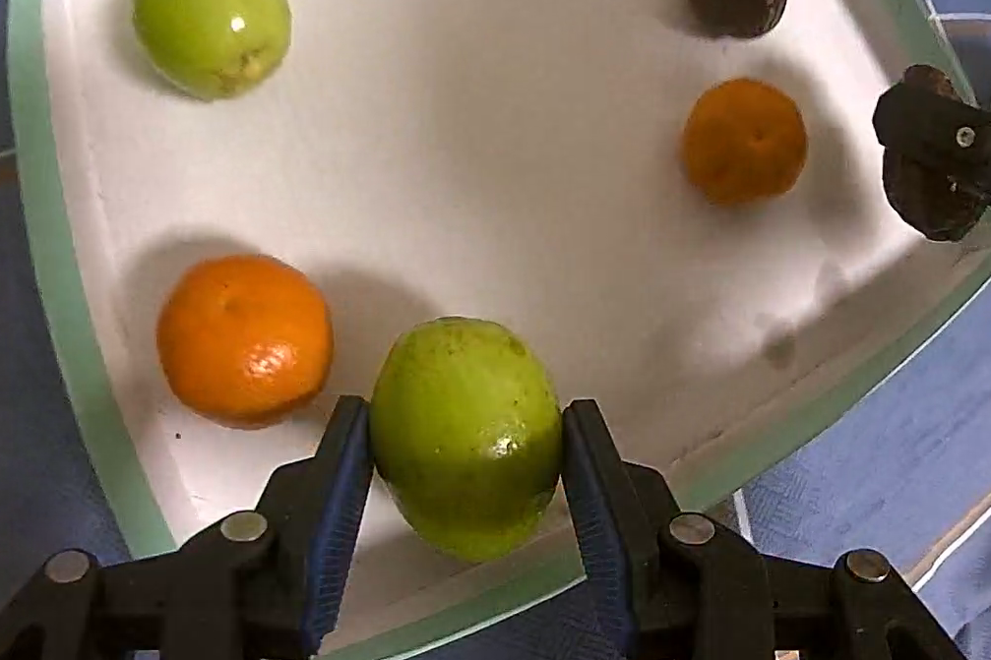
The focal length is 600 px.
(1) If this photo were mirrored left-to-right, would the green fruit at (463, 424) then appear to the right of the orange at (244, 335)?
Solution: no
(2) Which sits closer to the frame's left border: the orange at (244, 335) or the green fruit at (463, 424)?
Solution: the orange
